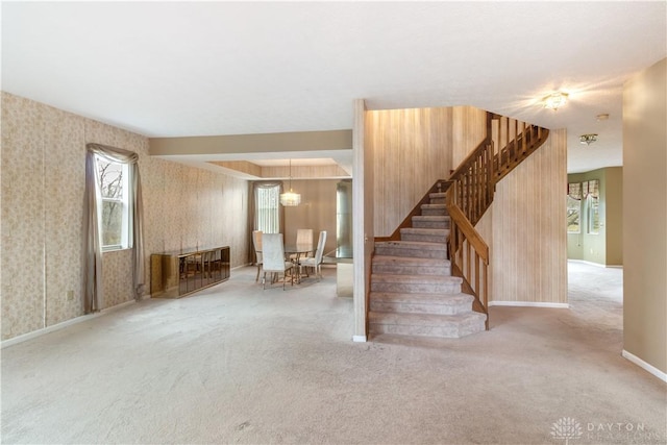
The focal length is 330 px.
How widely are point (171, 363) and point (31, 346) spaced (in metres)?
1.65

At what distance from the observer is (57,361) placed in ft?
9.71

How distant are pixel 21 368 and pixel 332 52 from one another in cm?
373

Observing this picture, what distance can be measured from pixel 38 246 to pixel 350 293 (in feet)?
13.2

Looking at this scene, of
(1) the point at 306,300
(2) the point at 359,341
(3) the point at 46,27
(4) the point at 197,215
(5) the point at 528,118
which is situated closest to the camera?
(3) the point at 46,27

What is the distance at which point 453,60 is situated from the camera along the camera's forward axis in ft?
8.61

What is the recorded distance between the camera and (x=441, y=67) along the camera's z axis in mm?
2736

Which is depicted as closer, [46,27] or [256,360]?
[46,27]

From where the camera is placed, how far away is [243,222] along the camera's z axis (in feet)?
28.9

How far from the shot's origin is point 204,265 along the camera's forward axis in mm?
6074

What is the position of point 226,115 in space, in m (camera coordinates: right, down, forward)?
(-1.35, -1.35, 4.11)

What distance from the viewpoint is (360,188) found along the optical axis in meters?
3.41

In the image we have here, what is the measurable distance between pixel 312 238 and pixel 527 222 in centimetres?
477

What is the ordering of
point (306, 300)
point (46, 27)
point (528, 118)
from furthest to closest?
1. point (306, 300)
2. point (528, 118)
3. point (46, 27)

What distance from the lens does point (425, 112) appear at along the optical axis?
571 centimetres

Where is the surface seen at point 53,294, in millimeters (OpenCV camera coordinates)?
(-3233, 831, 3766)

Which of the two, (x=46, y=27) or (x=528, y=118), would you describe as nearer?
(x=46, y=27)

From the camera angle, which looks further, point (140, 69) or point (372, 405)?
point (140, 69)

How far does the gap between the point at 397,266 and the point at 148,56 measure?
351 centimetres

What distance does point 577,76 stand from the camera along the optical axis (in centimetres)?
291

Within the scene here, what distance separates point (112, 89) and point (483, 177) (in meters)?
4.68

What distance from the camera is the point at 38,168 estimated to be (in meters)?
3.58

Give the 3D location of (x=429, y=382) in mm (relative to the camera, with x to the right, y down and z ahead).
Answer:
(751, 1250, 2539)
